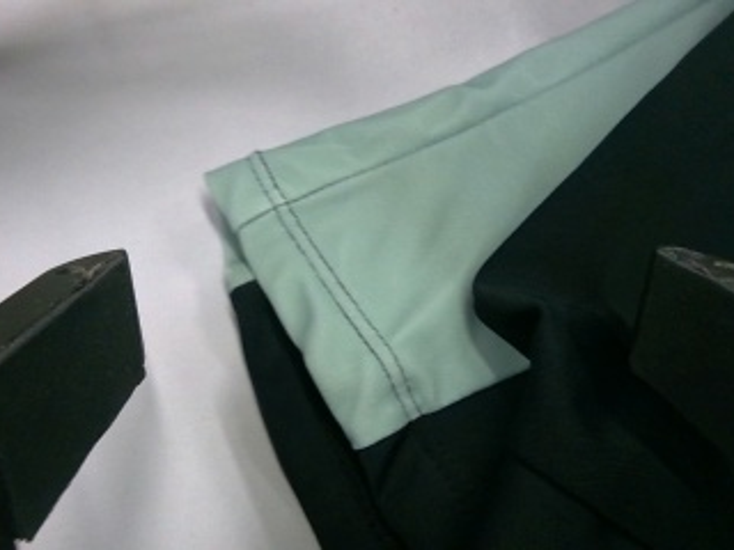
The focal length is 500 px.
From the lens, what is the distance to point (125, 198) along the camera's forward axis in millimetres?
141

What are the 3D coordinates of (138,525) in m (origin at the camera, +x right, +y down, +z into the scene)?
(-0.047, 0.052, 0.100)

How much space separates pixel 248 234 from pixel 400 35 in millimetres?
94

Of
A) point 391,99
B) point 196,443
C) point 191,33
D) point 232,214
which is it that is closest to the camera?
point 196,443

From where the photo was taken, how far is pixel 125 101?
0.526 feet

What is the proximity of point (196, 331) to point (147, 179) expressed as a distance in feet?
0.171

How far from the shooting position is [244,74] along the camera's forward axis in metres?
0.164

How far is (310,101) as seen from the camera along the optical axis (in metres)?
0.157

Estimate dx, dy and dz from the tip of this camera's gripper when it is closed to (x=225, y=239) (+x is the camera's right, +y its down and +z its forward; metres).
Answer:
(-0.044, -0.016, 0.023)

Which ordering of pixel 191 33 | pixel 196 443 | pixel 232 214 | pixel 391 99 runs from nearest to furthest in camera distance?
pixel 196 443
pixel 232 214
pixel 391 99
pixel 191 33

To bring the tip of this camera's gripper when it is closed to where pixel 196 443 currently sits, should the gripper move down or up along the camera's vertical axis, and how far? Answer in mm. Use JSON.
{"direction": "down", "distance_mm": 31}

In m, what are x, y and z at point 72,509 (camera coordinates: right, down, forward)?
(-0.063, 0.050, 0.103)

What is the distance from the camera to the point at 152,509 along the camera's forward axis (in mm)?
102

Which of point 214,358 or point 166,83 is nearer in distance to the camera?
point 214,358

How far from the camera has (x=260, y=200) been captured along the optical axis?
13.1 cm

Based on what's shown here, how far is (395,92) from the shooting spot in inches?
6.18

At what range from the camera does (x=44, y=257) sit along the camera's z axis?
133mm

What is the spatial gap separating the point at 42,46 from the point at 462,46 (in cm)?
15.1

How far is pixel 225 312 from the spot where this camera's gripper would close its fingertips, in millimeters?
43

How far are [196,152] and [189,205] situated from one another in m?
0.019

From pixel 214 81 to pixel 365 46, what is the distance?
52mm

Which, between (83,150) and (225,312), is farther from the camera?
(83,150)

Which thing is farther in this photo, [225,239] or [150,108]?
[150,108]

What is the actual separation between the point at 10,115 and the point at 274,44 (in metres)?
0.091

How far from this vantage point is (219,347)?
121 millimetres

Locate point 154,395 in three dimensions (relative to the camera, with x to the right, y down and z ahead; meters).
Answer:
(-0.050, 0.028, 0.115)
